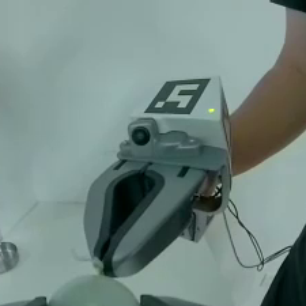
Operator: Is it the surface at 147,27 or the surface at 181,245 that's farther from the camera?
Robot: The surface at 147,27 is more distant.
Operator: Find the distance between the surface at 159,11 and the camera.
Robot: 66.2cm.
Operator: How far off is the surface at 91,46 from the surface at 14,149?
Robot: ~43.2cm
